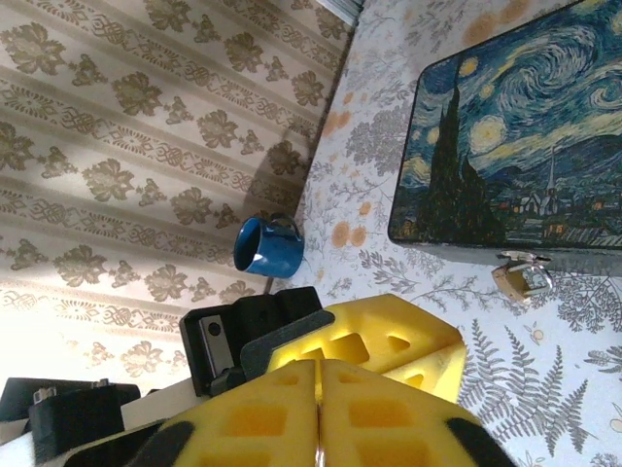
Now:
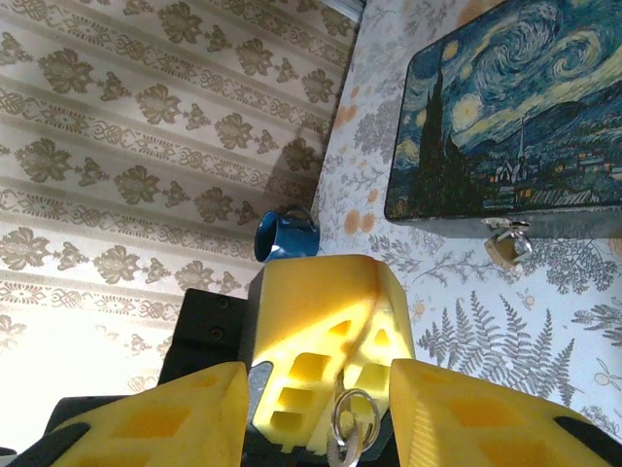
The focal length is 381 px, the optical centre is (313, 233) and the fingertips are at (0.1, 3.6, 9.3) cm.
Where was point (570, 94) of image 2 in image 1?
[610, 127]
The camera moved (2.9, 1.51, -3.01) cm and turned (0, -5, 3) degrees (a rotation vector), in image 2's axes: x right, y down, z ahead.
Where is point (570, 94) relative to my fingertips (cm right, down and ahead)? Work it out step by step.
Match in image 1: (610, 127)
Lens distortion: small
With the camera's turn undone = (610, 127) rotated by (0, 5, -3) degrees = (661, 101)
Disparity in x = 661 - 570 = 91 px
Pixels from centre = 661 - 313 = 348 px
Depth = (focal length * move right - pixels from centre * move ahead) / disparity = (381 * 2.9 - 348 * (-3.01)) / 91 = (1104.9 - (-1047.48)) / 91 = 2152.38 / 91 = 23.7 cm
Right of the camera: about 16.2 cm
Down from the camera: about -8.7 cm
Offset = (right, down, depth) - fingertips = (16.2, -8.7, 23.7) - (0.1, 3.6, 9.3) = (16.1, -12.3, 14.4) cm
Would closing now pinch that exact spot? no
